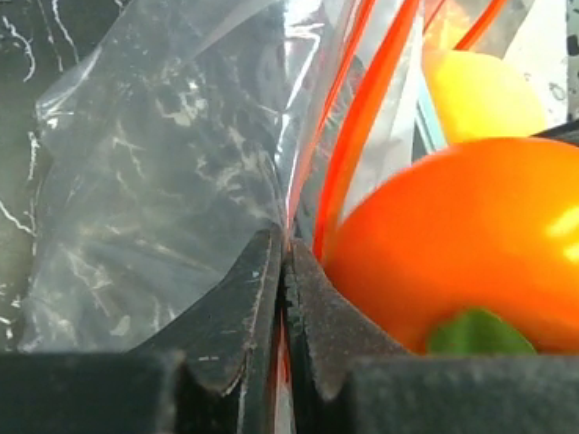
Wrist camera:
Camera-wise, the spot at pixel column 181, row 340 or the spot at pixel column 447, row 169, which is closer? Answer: spot at pixel column 181, row 340
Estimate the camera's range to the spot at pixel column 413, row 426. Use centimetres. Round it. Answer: 3
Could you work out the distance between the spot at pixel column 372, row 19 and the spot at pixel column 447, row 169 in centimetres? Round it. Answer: 5
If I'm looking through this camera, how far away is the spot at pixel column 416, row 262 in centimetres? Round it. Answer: 12
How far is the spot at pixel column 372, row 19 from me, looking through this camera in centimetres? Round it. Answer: 15
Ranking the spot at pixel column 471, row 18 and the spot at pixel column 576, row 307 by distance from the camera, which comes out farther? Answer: spot at pixel column 471, row 18
